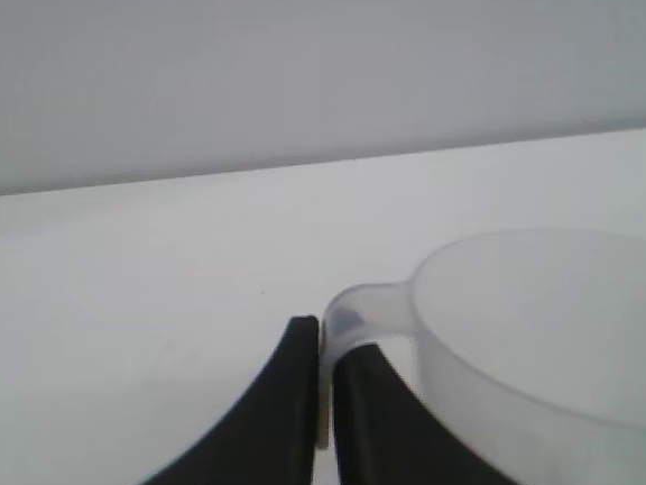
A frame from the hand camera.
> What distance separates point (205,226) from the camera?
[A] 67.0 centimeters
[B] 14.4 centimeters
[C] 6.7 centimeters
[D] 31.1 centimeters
[D] 31.1 centimeters
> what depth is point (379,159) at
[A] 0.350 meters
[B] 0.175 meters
[A] 0.350 meters
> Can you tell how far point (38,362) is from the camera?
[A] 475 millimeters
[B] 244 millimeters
[B] 244 millimeters
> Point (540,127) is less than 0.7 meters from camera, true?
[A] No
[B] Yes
[B] Yes
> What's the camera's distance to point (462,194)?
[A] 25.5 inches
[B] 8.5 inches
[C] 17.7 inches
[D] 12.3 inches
[D] 12.3 inches
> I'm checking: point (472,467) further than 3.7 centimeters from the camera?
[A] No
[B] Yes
[B] Yes
